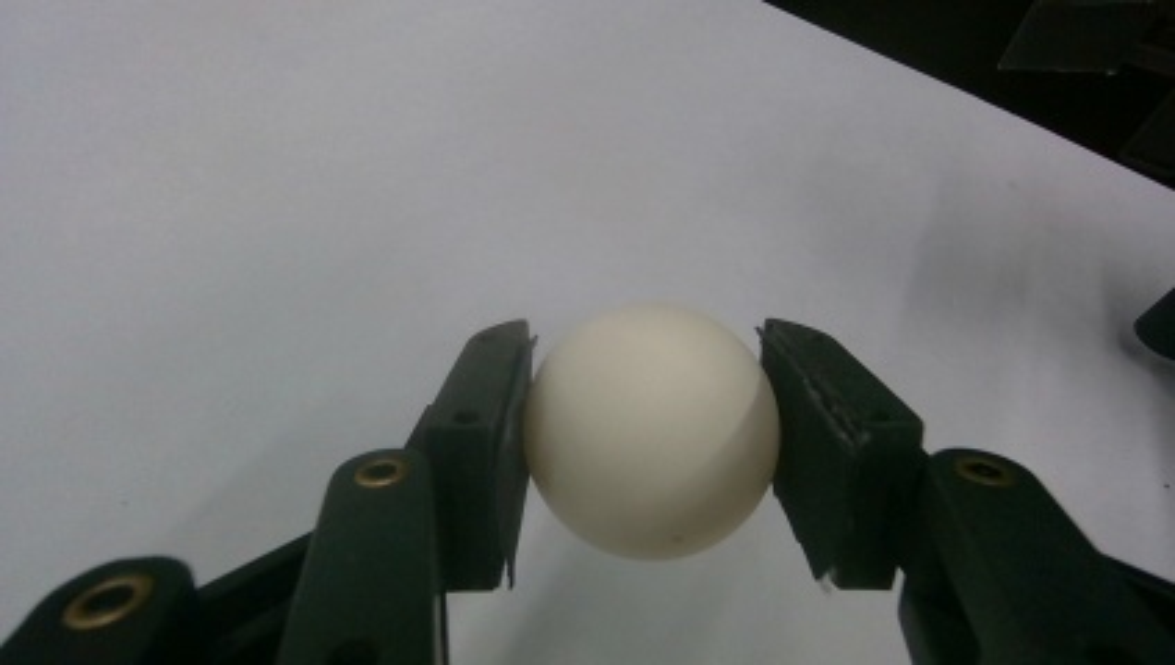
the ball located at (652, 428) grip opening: 3 cm
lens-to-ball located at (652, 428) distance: 7 cm
